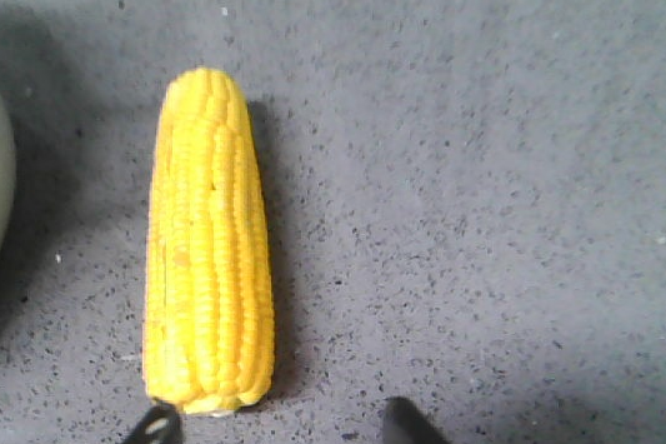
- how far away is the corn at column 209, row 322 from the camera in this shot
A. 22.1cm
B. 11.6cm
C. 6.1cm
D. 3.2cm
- A
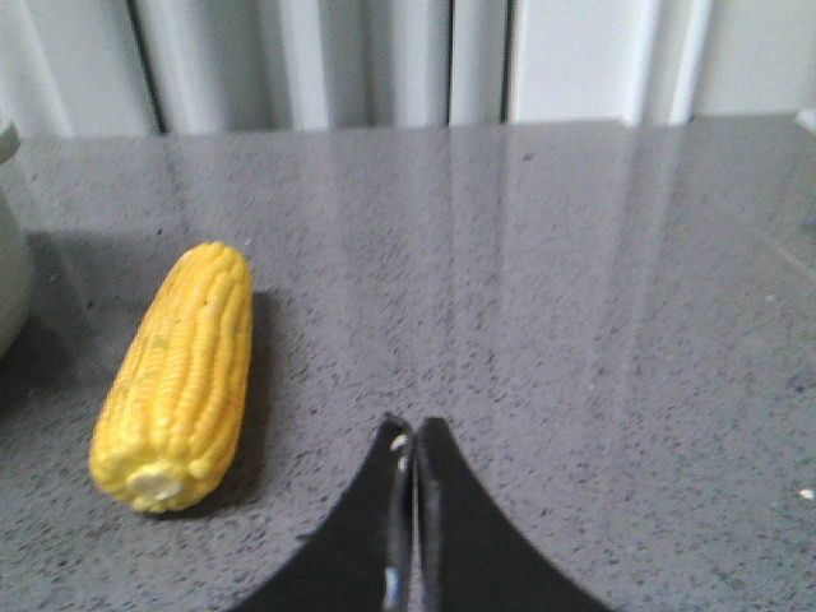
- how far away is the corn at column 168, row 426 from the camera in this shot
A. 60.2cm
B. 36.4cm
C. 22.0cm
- C
